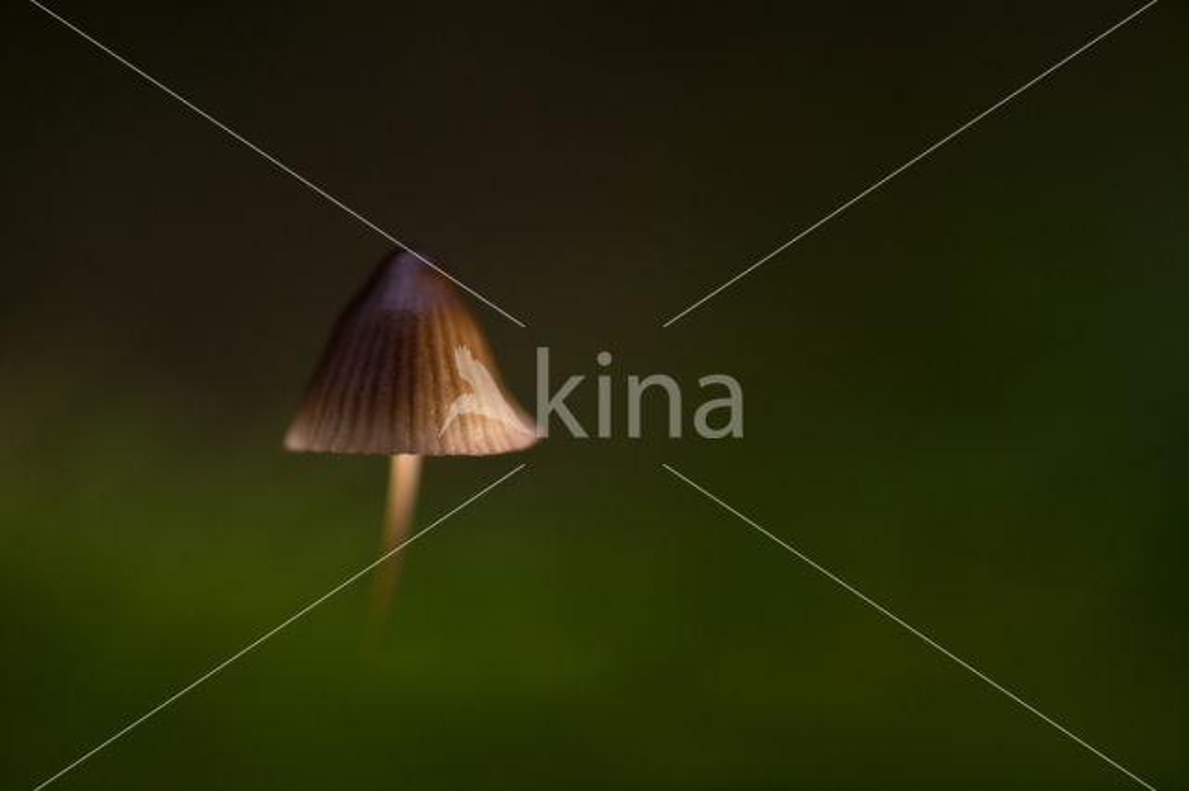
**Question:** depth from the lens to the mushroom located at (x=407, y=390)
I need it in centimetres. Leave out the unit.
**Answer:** 5.9

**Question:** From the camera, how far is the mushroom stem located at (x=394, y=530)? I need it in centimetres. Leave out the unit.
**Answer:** 6.6

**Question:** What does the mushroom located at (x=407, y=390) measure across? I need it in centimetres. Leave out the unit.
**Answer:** 1.3

